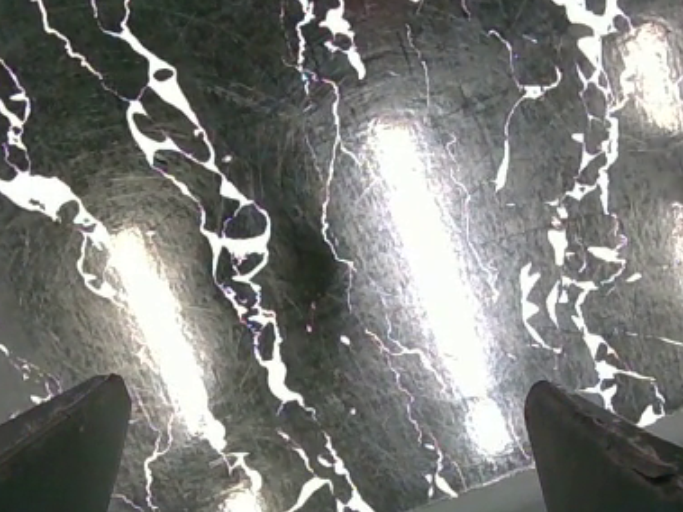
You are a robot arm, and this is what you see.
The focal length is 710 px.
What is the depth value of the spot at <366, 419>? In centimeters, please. 28.4 cm
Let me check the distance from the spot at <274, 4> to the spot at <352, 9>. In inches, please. 1.1 in
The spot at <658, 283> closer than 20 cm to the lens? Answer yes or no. No
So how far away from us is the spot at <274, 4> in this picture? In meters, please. 0.261 m
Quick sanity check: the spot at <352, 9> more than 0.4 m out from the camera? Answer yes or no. No
